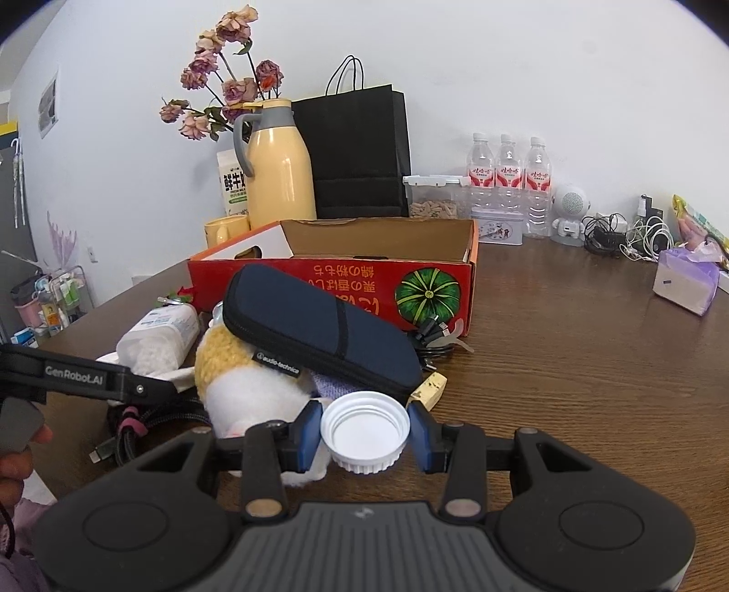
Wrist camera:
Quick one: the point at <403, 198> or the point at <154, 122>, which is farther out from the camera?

The point at <154, 122> is more distant.

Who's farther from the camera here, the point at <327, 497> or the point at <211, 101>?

The point at <211, 101> is the farther one.

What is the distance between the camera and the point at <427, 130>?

66.3 cm from the camera.

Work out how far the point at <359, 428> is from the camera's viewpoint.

I'd estimate 12.9 cm.

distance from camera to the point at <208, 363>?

The point at <208, 363> sits about 18.7 cm away.

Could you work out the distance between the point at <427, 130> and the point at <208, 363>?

About 70.7 cm apart.

